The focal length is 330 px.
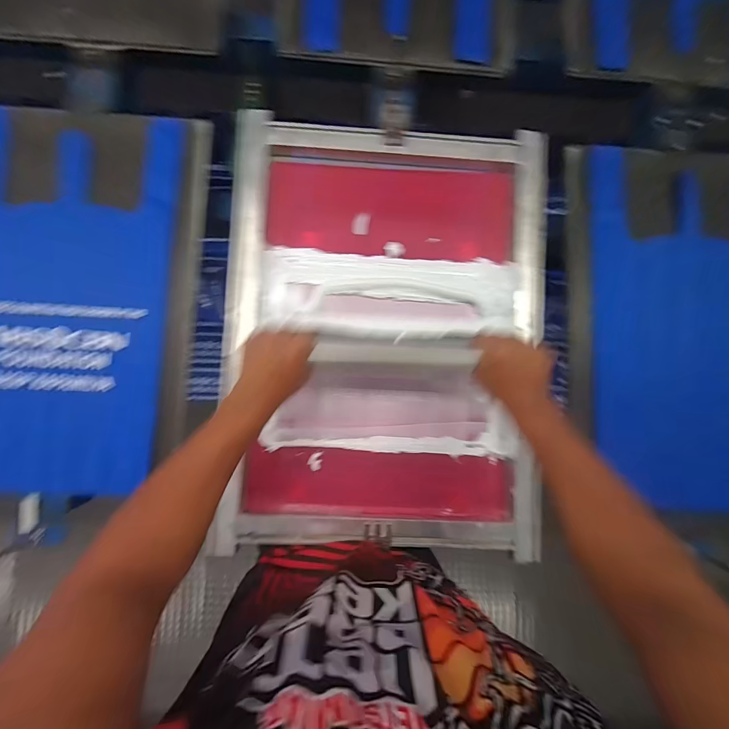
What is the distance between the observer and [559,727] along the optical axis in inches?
7.24

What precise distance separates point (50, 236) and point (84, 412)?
290 millimetres

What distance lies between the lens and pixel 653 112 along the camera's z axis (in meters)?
0.590

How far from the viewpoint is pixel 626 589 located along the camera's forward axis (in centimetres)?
27.6

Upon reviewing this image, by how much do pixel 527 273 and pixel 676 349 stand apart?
0.330 metres

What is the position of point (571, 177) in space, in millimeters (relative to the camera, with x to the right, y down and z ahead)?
(350, -315, 558)

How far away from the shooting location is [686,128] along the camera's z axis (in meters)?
0.581

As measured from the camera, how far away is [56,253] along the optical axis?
1.748 feet

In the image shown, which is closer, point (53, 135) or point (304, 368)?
point (304, 368)

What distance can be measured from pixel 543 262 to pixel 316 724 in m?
0.583

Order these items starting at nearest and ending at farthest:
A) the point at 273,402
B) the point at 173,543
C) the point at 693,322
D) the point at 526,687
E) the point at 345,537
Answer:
the point at 526,687 < the point at 173,543 < the point at 273,402 < the point at 345,537 < the point at 693,322

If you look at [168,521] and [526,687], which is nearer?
[526,687]

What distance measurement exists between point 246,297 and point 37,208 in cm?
37.3

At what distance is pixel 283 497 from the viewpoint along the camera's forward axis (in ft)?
1.632

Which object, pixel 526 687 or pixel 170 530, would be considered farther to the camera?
pixel 170 530

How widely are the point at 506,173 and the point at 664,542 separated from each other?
0.527m

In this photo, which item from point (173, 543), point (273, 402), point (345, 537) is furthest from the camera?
point (345, 537)

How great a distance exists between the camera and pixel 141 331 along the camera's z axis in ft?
1.715

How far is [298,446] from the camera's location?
516 millimetres

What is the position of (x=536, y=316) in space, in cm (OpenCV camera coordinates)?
(26.7, -7.5, 51.5)

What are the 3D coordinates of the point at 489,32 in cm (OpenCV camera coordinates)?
(21.1, -56.1, 56.0)

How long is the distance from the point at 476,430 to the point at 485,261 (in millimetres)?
272

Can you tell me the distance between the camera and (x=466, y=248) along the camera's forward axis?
0.544 meters
